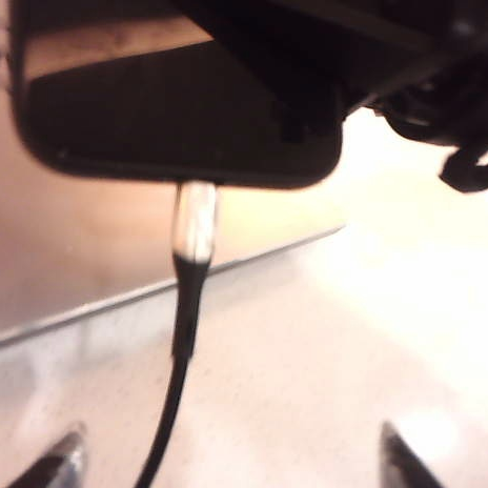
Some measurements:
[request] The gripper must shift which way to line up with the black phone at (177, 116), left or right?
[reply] Left.
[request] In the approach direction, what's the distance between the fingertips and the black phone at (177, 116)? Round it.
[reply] Approximately 0.04 metres.
